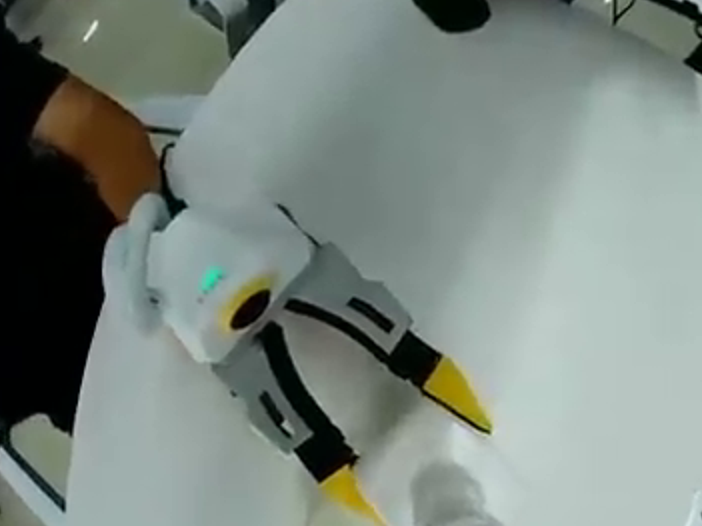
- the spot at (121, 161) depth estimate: 0.343 m
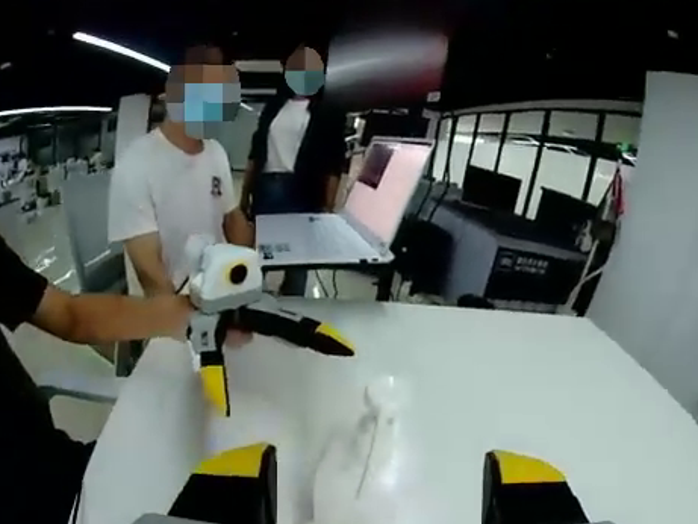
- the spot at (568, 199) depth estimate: 2.498 m
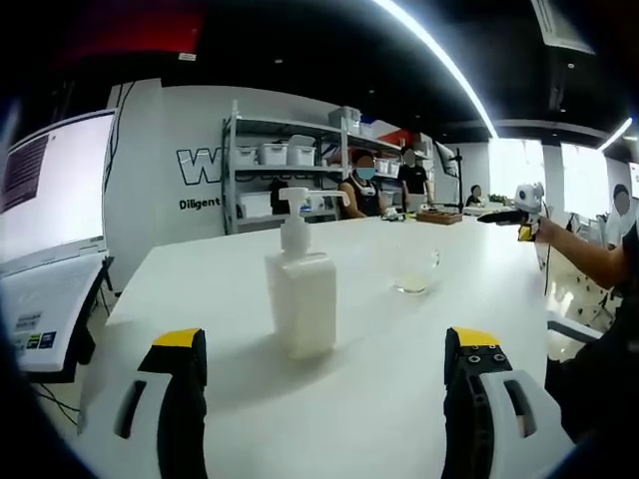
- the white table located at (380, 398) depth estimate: 0.161 m
